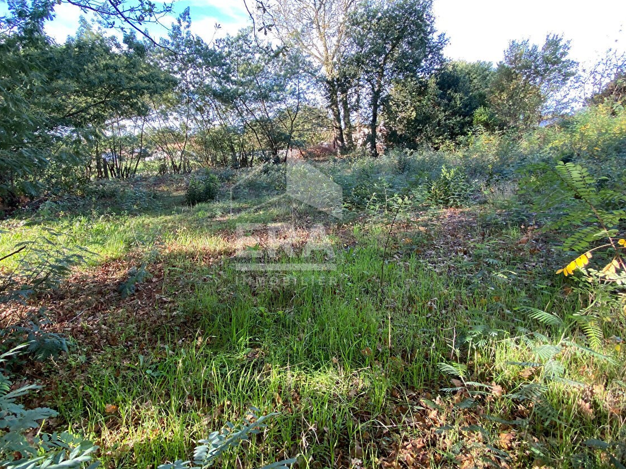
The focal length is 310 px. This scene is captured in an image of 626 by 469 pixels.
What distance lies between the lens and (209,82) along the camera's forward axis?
442 inches

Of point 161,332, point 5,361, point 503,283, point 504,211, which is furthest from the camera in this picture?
point 504,211

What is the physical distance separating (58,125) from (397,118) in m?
13.5

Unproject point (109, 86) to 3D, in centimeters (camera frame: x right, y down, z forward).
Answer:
(-595, -433, 827)

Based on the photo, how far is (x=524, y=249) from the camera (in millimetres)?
3743

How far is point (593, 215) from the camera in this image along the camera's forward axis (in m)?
2.14

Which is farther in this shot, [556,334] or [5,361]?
[556,334]

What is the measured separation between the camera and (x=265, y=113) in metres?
12.9

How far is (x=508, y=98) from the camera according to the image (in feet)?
43.9

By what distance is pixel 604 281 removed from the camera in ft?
9.10

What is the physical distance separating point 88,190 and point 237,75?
6994 mm

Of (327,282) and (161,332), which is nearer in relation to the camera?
(161,332)

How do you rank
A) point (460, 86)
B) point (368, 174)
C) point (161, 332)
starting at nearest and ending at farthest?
point (161, 332) < point (368, 174) < point (460, 86)

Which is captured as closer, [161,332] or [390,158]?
[161,332]

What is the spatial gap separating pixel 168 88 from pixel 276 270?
1015 cm

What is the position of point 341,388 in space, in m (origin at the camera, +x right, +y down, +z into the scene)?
(0.15, 0.89, 1.90)

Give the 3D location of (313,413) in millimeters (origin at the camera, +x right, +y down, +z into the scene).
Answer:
(-14, 949, 1731)

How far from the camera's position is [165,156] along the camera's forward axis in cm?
1577

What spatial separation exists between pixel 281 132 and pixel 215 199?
230 inches

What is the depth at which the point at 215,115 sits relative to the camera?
41.0ft

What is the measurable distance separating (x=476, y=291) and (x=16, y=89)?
3980mm

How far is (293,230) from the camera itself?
200 inches

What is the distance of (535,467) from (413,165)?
25.9ft
